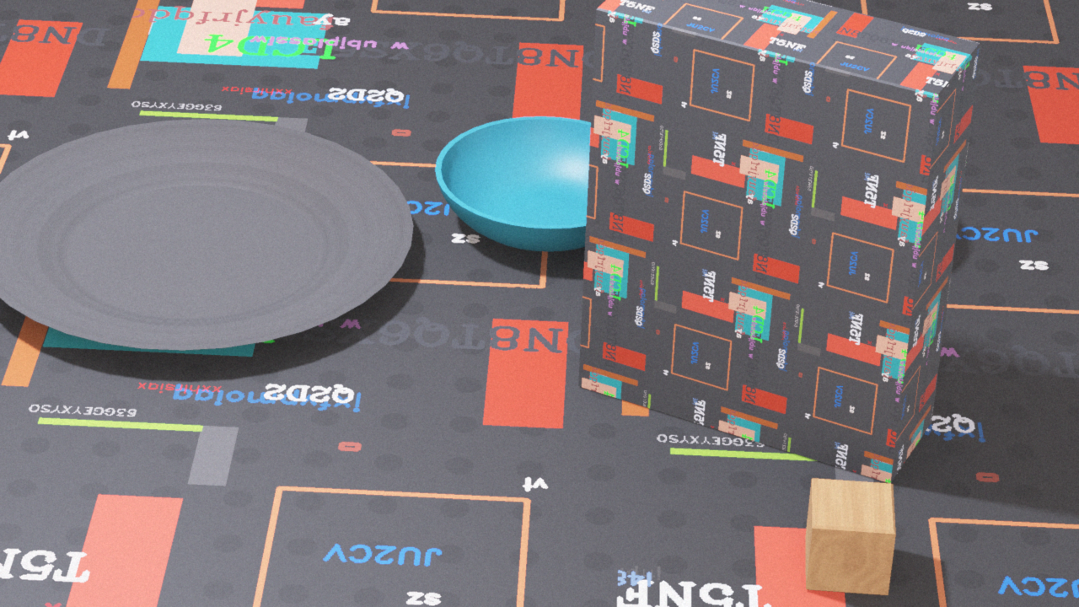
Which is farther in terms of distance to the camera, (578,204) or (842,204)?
(578,204)

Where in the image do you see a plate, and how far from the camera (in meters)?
(197, 234), 1.435 meters

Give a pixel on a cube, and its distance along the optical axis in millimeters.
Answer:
(850,536), 1192 millimeters

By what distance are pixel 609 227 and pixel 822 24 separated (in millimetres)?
142

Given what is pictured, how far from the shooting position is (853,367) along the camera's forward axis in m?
1.254

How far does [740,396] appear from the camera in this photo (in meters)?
1.293

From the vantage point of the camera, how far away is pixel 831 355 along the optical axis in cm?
125.7

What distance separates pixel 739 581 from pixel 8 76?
594 mm

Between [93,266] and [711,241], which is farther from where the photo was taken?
[93,266]

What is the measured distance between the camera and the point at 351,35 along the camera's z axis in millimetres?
1635

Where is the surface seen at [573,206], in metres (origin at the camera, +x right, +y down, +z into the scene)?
(0.018, -0.052, 1.471)

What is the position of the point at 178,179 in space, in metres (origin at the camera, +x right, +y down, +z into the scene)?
(-0.194, -0.067, 1.478)

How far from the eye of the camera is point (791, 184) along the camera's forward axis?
122.1 centimetres

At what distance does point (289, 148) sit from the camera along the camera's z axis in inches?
58.74

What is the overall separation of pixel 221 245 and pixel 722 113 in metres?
0.326

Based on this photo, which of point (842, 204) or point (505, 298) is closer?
point (842, 204)

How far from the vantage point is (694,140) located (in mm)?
1234

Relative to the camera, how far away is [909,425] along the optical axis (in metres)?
1.279

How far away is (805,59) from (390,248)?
0.301 m
